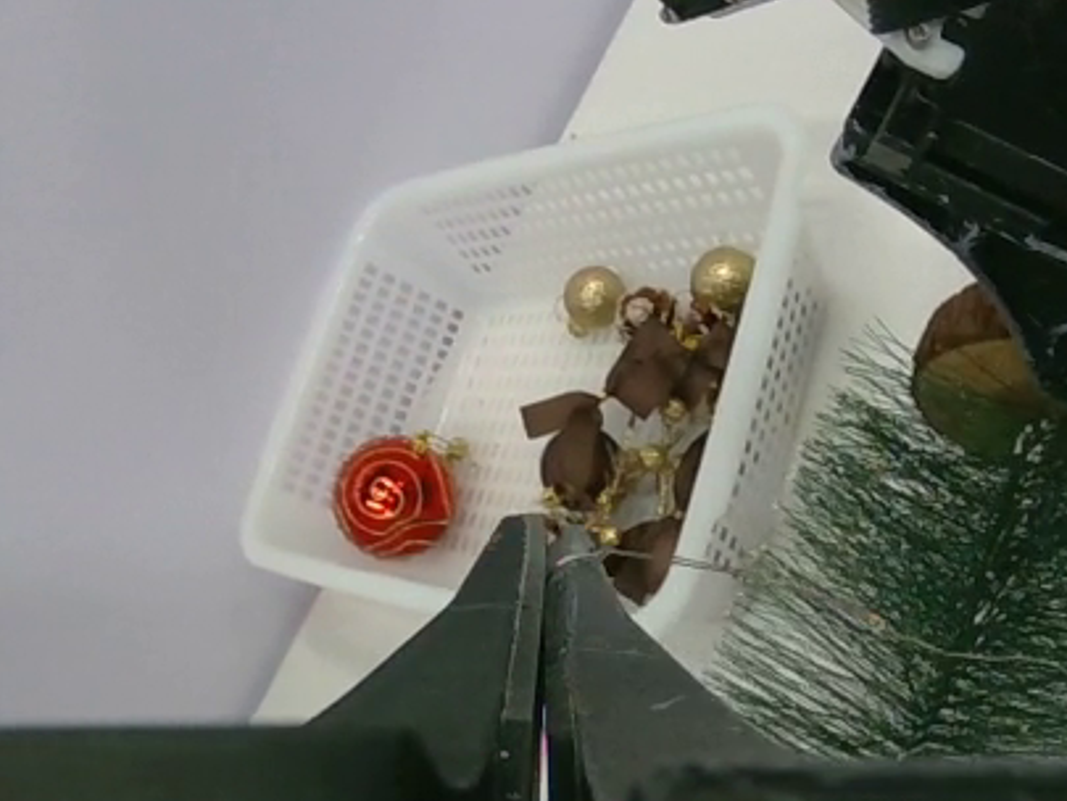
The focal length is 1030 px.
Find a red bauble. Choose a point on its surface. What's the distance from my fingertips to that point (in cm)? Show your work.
Where the fingertips would meet: pixel (541, 553), depth ≈ 14.9 cm
Red bauble: pixel (396, 499), depth ≈ 62.3 cm
Forward = object depth - fingertip depth = 62.3 - 14.9 = 47.4 cm
Right of the fingertips ≈ -8.5 cm
Down from the fingertips ≈ 2.8 cm
Straight-line distance = sqrt(forward^2 + right^2 + down^2) = sqrt(47.4^2 + (-8.5)^2 + 2.8^2) = 48.2 cm
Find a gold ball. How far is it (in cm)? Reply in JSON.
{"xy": [723, 272], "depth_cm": 54.7}
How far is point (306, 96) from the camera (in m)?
0.66
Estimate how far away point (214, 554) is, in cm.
69.8
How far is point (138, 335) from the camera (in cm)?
63.2
